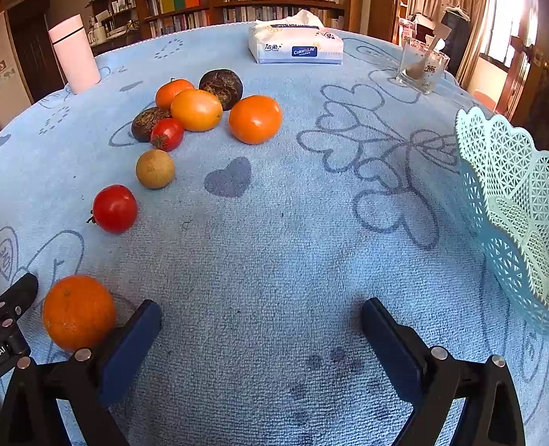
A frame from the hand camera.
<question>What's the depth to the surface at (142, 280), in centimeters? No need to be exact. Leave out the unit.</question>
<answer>11</answer>
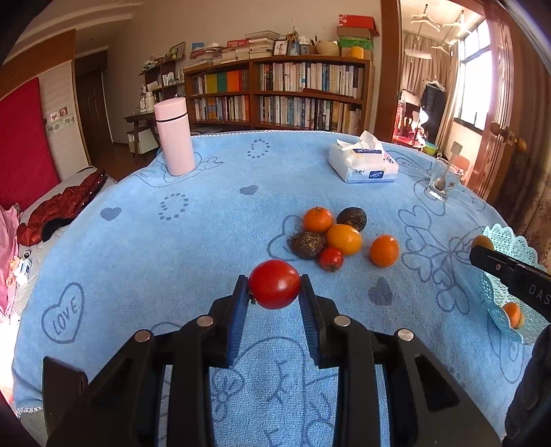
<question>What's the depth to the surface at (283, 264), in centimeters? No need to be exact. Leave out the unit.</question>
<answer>11</answer>
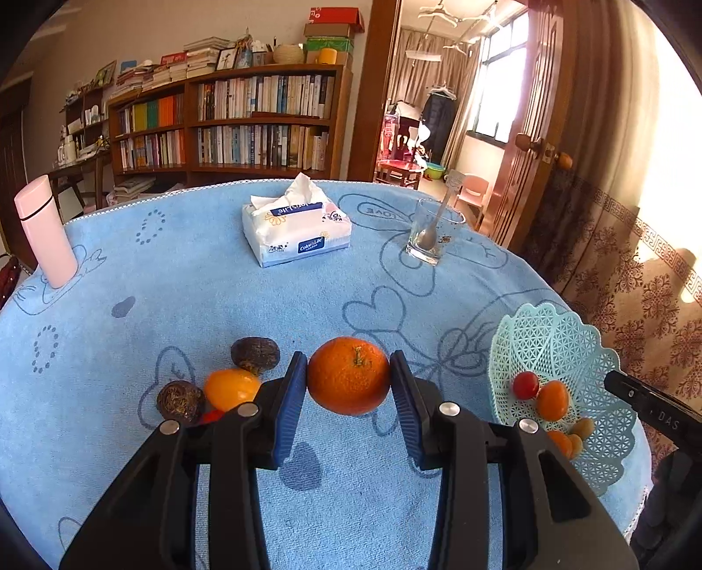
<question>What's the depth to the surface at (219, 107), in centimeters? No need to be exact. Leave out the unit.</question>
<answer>103</answer>
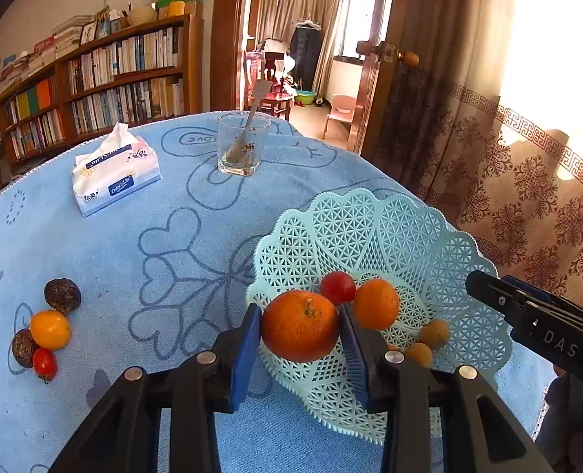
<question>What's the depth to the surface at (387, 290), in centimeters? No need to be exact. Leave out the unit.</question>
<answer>18</answer>
